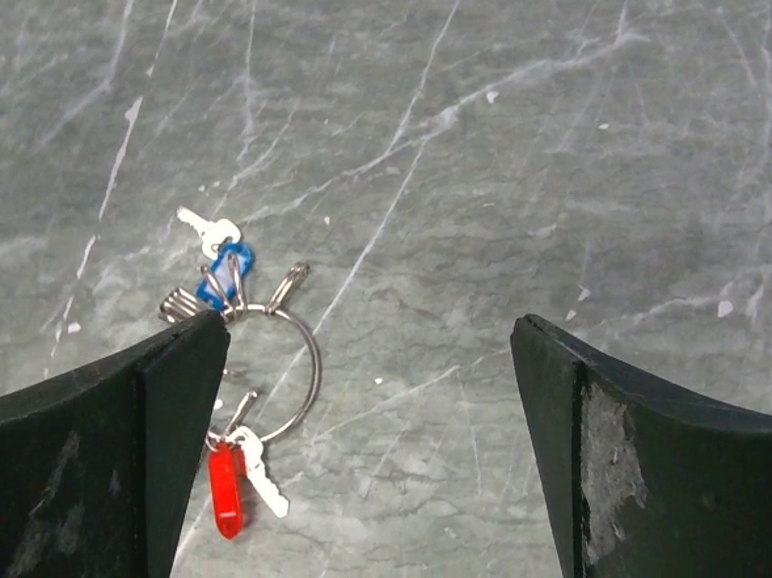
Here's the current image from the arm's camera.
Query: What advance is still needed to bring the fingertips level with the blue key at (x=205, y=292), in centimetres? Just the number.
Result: 10.8
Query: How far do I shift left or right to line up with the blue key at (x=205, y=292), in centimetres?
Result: 11.3 to the left
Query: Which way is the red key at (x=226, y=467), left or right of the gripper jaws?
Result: left
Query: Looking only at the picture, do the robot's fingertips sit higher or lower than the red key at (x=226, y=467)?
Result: higher
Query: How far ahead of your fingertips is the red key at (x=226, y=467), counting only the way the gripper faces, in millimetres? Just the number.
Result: 8
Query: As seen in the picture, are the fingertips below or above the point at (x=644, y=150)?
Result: below
